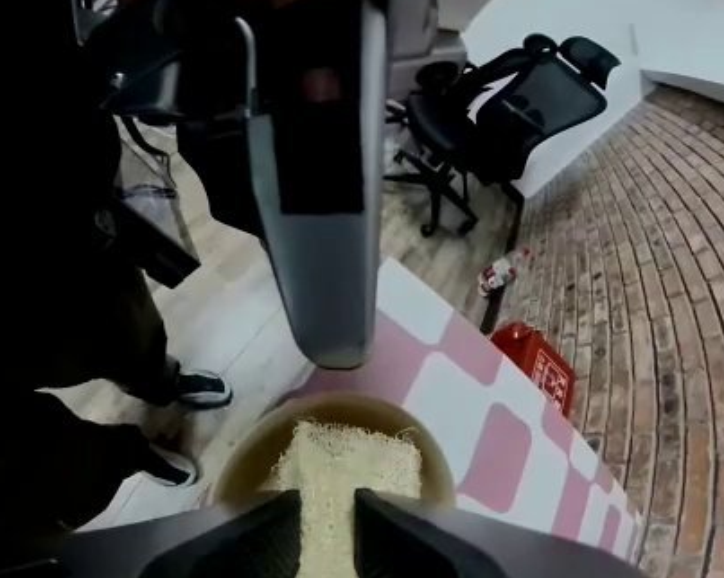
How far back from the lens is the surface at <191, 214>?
110.6cm
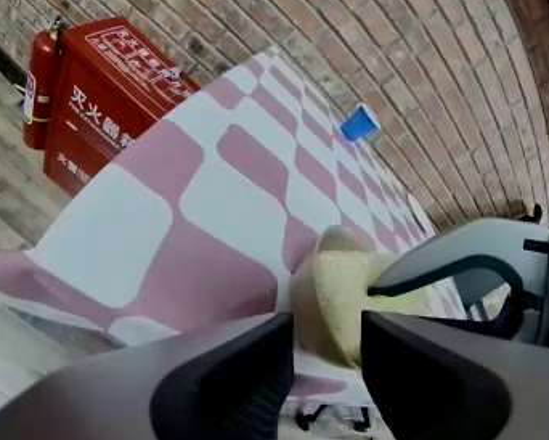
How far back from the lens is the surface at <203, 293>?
14.8cm
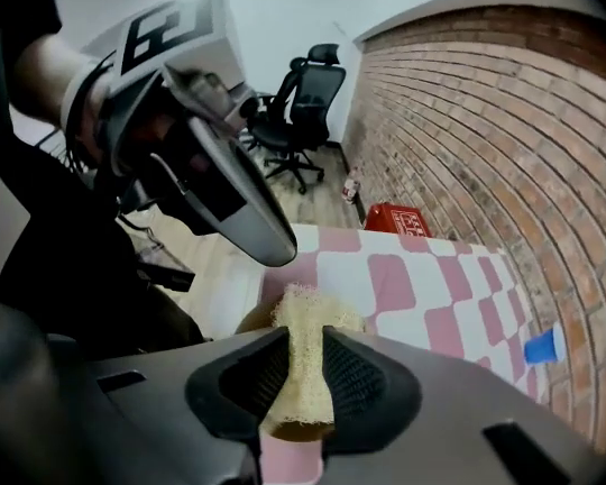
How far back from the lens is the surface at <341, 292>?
20.2cm
